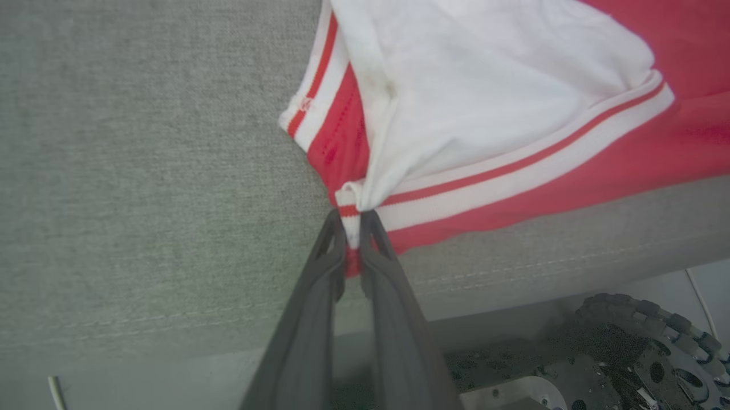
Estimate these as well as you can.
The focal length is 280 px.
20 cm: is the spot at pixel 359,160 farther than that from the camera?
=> no
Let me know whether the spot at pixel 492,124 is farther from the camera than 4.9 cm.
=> yes
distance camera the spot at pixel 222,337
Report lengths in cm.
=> 11.7 cm
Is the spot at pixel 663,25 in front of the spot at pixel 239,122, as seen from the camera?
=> no
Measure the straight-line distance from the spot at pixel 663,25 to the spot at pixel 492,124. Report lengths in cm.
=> 11.6 cm
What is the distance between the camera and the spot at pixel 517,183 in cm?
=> 11.7 cm
